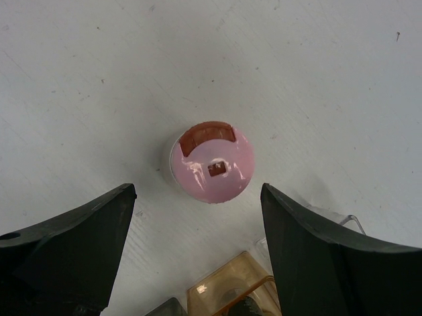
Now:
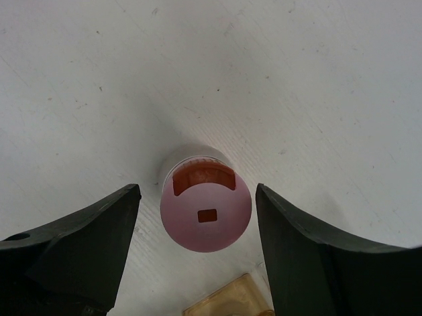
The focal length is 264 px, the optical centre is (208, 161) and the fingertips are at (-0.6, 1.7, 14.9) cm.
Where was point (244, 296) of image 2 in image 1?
[244, 269]
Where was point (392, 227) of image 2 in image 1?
[374, 203]
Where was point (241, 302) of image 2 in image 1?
[242, 277]
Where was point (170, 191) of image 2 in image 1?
[179, 155]
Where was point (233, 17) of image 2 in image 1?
[223, 14]
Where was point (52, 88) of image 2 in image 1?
[56, 81]
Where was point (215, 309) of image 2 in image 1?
[218, 286]
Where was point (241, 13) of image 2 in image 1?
[231, 10]
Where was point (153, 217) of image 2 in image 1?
[156, 202]
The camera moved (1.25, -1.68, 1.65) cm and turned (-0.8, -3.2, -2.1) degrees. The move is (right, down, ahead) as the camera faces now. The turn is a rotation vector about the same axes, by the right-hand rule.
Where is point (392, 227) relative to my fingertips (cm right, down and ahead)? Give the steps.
In image 1: (374, 203)
Lens distortion: small
With the camera's turn undone = (374, 203) rotated by (0.8, 3.2, 2.1) degrees = (393, 207)
Shift in y = 207 - 227 = -20 px
Pixels from centre = 207 - 161 = 46 px
Depth = (focal length * move down - pixels from centre * move ahead) / shift = (264 * (-1.68) - 46 * 1.65) / (-20) = (-443.52 - 75.9) / (-20) = -519.42 / (-20) = 26.0 cm
Right of the camera ≈ 18.5 cm
Down from the camera ≈ 6.7 cm
From the fingertips = (right, down, depth) - fingertips = (18.5, 6.7, 26.0) - (-0.6, 1.7, 14.9) = (19.1, 5.0, 11.1) cm
Between the fingers? no
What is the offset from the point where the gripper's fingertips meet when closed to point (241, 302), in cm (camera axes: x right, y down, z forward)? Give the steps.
In image 1: (242, 277)
Lens distortion: small
With the camera's turn undone = (242, 277) rotated by (0.8, 3.2, 2.1) degrees = (253, 275)
Shift in y = 275 - 302 = -27 px
Pixels from centre = 275 - 161 = 114 px
Depth = (focal length * move down - pixels from centre * move ahead) / shift = (264 * (-1.68) - 114 * 1.65) / (-27) = (-443.52 - 188.1) / (-27) = -631.62 / (-27) = 23.4 cm
Right of the camera ≈ 3.0 cm
Down from the camera ≈ 12.7 cm
From the fingertips = (right, down, depth) - fingertips = (3.0, 12.7, 23.4) - (-0.6, 1.7, 14.9) = (3.6, 11.0, 8.5) cm
Between the fingers? no
